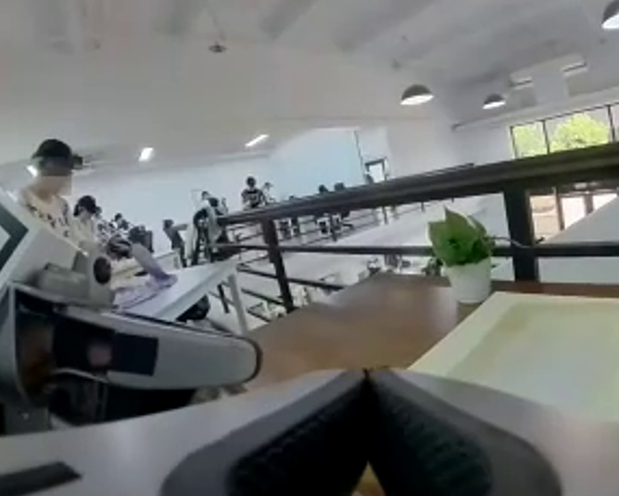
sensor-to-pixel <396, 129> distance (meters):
5.1
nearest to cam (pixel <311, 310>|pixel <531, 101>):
pixel <311, 310>
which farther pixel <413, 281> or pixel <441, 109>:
pixel <441, 109>
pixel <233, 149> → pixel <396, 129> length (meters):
2.7
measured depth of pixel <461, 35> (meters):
4.1
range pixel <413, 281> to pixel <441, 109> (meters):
5.4
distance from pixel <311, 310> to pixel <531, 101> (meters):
6.0
